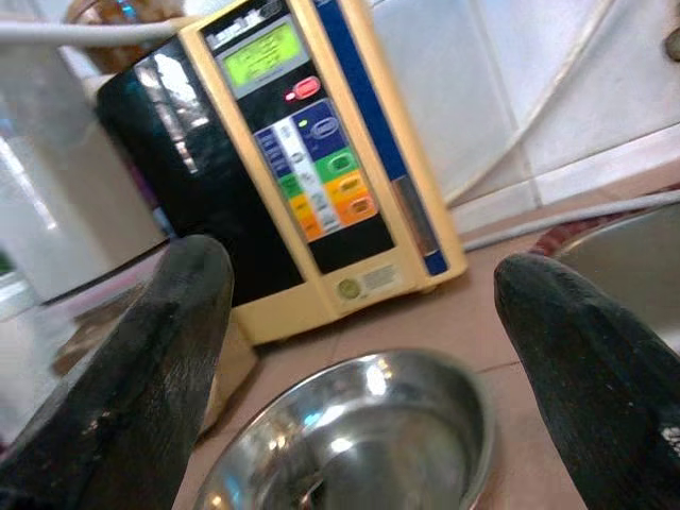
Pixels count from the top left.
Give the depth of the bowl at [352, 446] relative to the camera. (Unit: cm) 26.1
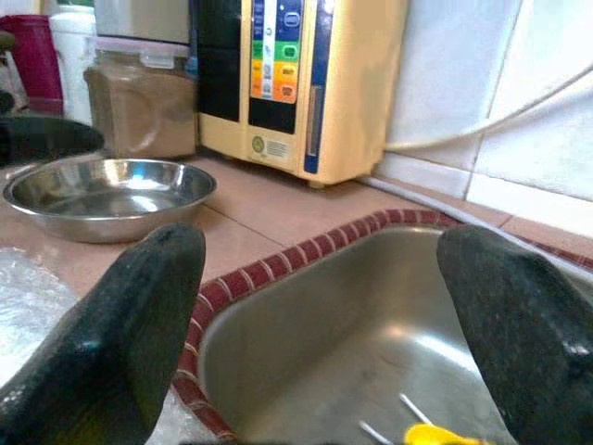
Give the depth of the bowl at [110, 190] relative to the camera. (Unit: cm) 36.0
